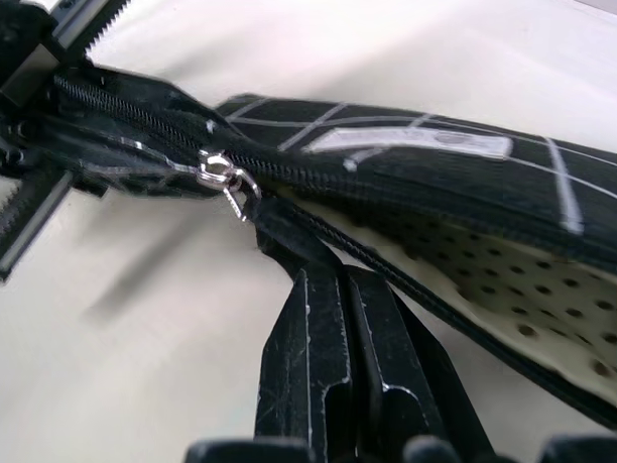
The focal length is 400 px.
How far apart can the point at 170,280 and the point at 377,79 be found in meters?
0.158

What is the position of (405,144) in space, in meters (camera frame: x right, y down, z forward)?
(0.023, -0.021, 0.095)

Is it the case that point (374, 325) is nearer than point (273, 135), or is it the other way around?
point (374, 325)

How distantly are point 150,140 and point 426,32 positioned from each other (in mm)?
210

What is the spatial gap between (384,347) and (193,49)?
10.52 inches

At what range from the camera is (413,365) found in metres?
0.061

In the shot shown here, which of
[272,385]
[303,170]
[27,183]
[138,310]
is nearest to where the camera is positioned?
[272,385]

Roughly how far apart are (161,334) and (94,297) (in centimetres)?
4.0

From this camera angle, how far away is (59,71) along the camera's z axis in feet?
0.411

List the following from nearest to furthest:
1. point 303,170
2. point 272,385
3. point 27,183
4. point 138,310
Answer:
1. point 272,385
2. point 303,170
3. point 27,183
4. point 138,310

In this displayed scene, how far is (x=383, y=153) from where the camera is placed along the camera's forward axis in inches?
3.49

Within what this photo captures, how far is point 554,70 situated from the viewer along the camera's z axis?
8.50 inches

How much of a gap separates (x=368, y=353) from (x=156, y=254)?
14.4cm

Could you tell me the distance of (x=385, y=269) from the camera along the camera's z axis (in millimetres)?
91

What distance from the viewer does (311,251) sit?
88 millimetres

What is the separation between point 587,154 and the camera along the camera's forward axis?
0.106 meters

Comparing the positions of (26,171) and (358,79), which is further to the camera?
(358,79)

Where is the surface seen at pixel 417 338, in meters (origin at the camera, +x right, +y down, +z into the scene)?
(0.018, 0.018, 0.067)

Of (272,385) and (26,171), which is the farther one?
(26,171)

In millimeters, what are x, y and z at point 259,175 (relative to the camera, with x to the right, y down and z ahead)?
(-11, -13, 92)

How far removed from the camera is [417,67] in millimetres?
231

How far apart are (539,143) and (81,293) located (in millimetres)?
188

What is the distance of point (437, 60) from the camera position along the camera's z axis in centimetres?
23.2
